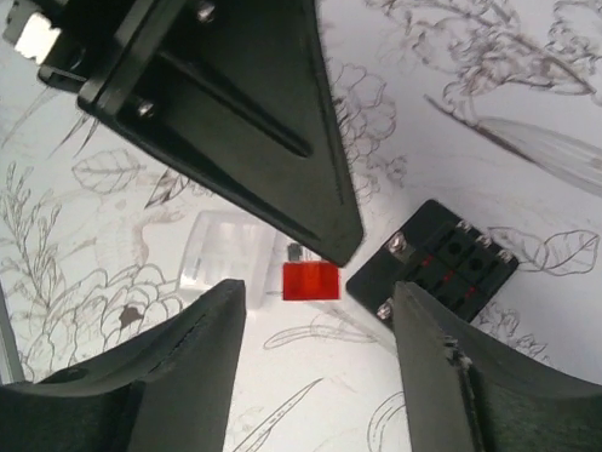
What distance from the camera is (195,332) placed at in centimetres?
9.8

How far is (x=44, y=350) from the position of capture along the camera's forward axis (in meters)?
0.309

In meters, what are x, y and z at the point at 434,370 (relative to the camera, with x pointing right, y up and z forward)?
(0.028, -0.030, 0.097)

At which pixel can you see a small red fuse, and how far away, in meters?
(308,281), 0.154 meters

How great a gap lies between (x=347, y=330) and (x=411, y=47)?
0.238 m

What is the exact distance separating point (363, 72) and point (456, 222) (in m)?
0.152

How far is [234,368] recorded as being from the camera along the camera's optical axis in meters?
0.132

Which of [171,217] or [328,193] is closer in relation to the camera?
[328,193]

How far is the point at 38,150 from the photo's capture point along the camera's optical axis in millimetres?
392

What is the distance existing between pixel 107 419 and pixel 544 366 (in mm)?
70

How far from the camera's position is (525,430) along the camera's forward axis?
0.052 m

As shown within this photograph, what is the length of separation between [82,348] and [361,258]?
0.608 feet

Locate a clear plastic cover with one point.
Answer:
[219, 258]

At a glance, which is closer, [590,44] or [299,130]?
[299,130]

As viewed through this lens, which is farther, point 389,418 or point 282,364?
point 282,364

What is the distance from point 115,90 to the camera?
0.402ft

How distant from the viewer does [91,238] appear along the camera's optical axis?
344mm

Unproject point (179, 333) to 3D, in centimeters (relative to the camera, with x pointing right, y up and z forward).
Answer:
(-2.4, -2.2, 9.7)

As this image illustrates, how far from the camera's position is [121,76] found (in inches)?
4.81
